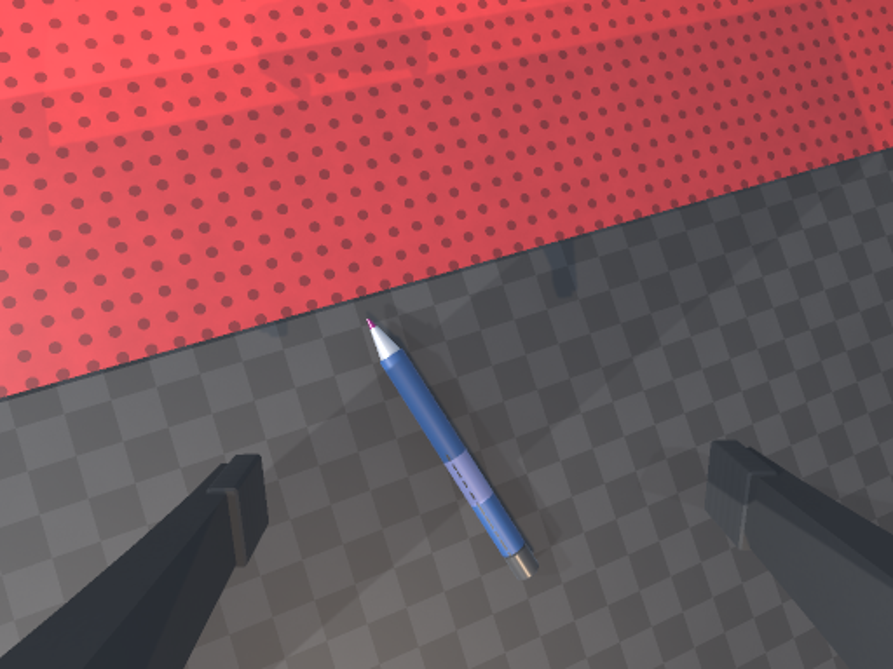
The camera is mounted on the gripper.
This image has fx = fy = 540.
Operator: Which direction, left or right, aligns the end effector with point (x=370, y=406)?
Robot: left
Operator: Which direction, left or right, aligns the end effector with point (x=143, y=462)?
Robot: left
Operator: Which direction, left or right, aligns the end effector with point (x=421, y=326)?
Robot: left
